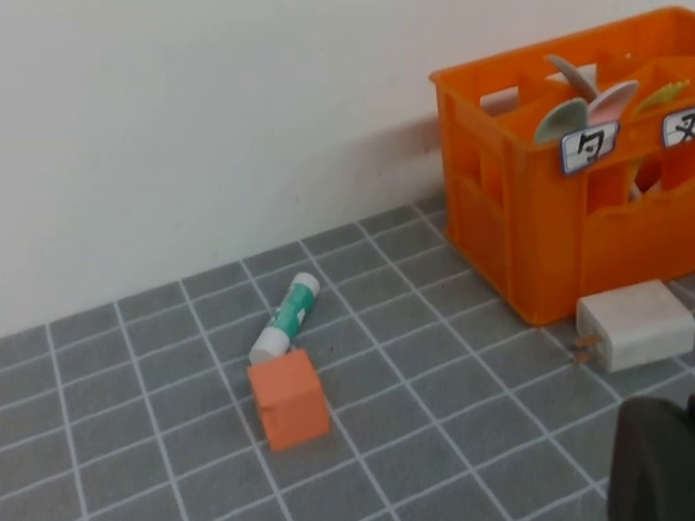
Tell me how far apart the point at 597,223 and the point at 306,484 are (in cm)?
23.4

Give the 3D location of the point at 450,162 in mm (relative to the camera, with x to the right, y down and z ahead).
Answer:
(73, -69, 577)

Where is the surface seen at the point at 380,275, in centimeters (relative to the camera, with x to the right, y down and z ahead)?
(2.4, 1.1, 60.5)

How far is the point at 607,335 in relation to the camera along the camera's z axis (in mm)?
483

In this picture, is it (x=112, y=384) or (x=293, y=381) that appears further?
(x=112, y=384)

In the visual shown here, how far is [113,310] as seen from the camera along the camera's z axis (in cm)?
61.2

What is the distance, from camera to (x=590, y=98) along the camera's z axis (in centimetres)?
52.8

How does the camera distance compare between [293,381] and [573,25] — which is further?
[573,25]

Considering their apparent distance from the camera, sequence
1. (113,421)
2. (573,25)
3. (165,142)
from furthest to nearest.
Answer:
(573,25) > (165,142) > (113,421)

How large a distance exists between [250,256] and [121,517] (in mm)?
249

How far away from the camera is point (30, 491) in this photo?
1.564 ft

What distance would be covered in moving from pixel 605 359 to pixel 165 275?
0.330m

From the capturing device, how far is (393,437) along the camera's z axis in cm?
47.2

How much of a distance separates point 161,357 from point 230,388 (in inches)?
2.53

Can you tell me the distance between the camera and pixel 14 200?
0.561 metres

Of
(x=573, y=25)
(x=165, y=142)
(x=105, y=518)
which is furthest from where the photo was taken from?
(x=573, y=25)

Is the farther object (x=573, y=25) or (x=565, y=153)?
(x=573, y=25)

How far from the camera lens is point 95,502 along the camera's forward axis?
0.463 meters

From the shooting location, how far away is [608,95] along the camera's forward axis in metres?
0.476

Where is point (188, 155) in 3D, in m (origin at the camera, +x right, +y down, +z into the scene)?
(-0.114, -0.075, 0.592)

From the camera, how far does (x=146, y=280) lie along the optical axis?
629 millimetres

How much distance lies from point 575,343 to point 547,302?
0.106ft

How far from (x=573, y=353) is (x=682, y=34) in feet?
0.887
